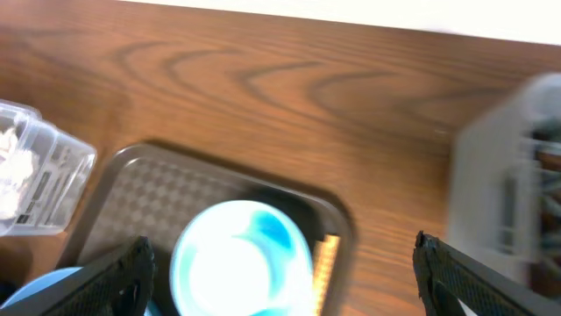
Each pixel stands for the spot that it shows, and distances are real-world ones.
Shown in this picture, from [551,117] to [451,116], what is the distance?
8.4cm

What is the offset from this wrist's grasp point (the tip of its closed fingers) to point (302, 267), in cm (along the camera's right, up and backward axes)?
(2.1, -5.9, -14.6)

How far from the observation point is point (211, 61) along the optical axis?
0.379 m

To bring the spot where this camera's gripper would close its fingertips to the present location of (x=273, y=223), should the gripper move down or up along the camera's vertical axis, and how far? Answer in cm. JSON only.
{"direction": "down", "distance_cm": 2.3}

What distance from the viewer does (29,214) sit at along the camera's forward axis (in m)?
0.291

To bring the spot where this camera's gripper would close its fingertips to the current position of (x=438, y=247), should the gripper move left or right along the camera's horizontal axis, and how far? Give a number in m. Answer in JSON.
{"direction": "right", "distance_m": 0.045}

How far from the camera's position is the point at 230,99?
1.171 ft

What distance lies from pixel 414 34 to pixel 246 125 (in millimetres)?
231

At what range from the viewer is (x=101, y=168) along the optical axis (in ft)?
1.159

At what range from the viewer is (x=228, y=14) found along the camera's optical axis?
15.70 inches

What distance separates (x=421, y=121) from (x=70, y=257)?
0.423 metres

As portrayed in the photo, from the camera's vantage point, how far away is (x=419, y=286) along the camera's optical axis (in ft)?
0.277

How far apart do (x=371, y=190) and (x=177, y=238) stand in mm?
215

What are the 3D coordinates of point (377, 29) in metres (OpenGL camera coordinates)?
(0.124, 0.159, -0.353)

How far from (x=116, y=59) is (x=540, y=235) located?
535 mm

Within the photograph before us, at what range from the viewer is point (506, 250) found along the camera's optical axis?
189 mm

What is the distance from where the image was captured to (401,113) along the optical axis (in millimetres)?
316

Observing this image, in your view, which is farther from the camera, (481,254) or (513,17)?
(513,17)

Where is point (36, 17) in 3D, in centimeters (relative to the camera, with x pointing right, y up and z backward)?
(-39.7, 22.8, -46.4)

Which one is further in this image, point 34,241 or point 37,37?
point 37,37

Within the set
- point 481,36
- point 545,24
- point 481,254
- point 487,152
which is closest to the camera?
point 481,254

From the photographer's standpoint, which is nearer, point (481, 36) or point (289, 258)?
point (289, 258)

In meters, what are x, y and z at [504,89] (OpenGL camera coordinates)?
(0.246, 0.073, -0.306)

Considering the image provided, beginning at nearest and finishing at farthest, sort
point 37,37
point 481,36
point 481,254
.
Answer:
1. point 481,254
2. point 481,36
3. point 37,37

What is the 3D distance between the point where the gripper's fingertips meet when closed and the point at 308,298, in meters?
0.204

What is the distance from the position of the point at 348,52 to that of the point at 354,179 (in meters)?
0.160

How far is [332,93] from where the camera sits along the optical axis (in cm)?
33.7
